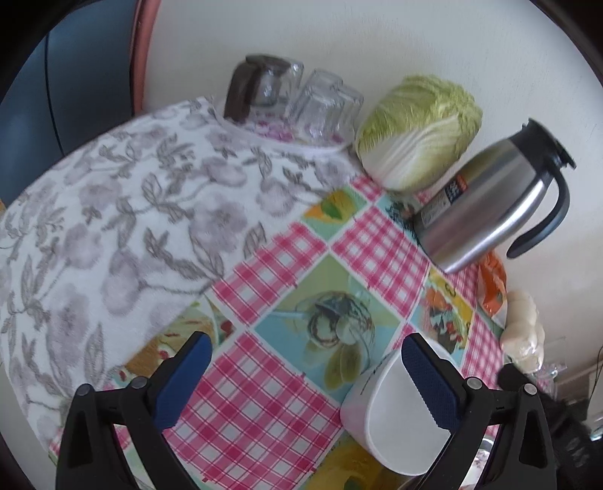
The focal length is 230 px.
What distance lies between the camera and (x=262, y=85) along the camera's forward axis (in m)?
0.282

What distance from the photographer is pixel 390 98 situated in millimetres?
240

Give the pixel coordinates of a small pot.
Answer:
(402, 414)

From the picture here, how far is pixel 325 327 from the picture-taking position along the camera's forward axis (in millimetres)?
208

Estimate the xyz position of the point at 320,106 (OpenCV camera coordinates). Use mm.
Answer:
(22, -229, 276)

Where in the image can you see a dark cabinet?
[86,64]

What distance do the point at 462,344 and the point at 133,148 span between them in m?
0.542

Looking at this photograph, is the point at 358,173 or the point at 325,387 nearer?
the point at 325,387

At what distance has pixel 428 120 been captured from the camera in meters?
0.212

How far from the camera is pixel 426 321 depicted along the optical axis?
252mm

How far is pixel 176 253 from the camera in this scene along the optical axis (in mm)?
190

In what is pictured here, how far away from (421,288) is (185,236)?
0.931ft

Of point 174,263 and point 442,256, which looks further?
point 442,256

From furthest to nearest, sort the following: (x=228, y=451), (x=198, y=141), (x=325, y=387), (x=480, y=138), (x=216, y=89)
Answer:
(x=216, y=89) > (x=480, y=138) > (x=198, y=141) > (x=325, y=387) > (x=228, y=451)

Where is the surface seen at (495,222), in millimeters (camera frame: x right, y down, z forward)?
(249, -57, 224)

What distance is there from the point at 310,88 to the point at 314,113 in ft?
0.142

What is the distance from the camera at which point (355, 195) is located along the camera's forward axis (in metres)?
0.316

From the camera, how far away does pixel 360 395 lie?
146 mm

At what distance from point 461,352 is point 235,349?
29.1 centimetres
